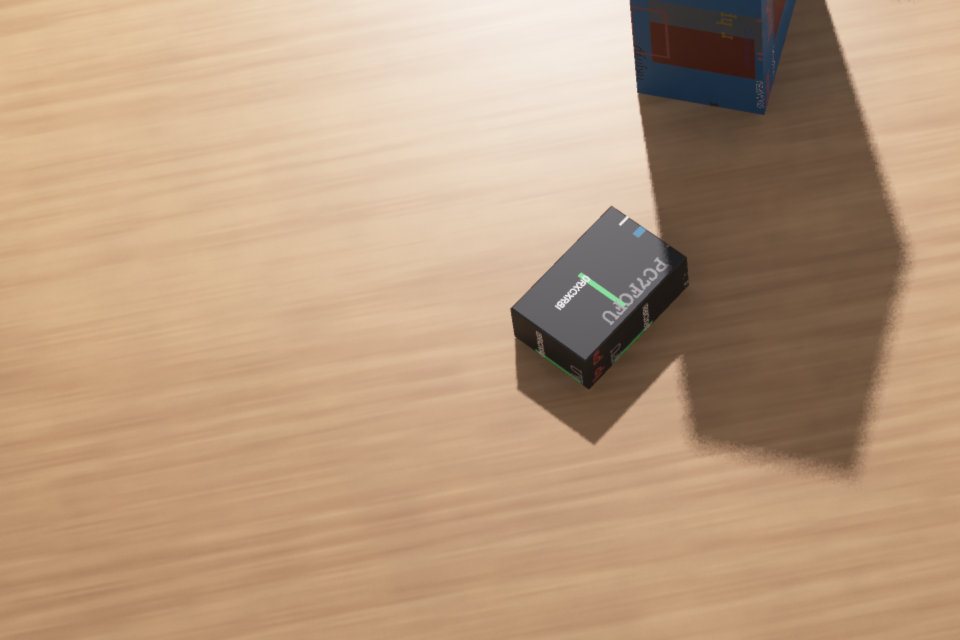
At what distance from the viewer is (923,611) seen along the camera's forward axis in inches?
57.89

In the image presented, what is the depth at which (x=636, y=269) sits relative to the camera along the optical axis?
5.059 ft

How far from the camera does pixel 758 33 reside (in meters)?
1.55

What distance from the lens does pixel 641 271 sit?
5.057ft

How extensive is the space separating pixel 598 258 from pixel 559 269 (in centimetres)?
1.9

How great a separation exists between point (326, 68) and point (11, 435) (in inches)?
9.66

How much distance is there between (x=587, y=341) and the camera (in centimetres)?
152.5

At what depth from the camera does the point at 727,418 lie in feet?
5.01

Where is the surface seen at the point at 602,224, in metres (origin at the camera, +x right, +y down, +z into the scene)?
(0.057, -0.044, 1.556)

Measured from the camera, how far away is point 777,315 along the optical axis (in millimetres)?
1554

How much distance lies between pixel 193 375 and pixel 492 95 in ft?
0.68

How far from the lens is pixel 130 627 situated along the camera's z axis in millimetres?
1501

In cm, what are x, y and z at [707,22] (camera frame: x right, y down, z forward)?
(10.6, -13.9, 155.7)

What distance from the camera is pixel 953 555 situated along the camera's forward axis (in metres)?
1.48

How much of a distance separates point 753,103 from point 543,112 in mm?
102

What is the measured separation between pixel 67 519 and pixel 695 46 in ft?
1.21

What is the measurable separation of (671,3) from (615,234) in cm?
11.0

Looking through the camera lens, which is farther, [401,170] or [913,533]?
[401,170]

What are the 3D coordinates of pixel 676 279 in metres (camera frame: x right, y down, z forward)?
(0.091, -0.019, 1.549)
